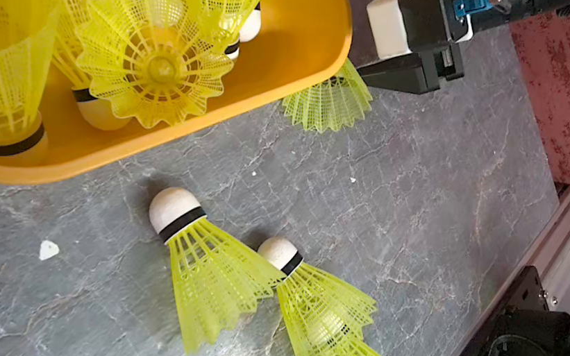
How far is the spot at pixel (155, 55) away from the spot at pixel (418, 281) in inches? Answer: 11.3 inches
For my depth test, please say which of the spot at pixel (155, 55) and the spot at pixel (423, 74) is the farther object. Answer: the spot at pixel (423, 74)
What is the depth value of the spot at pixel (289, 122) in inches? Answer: 13.8 inches
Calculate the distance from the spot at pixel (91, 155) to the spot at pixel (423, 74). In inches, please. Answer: 9.0 inches
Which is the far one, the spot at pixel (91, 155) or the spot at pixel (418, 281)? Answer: the spot at pixel (418, 281)
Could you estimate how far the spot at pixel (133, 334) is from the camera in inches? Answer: 10.5 inches
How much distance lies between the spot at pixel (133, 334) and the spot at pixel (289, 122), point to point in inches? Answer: 6.6 inches
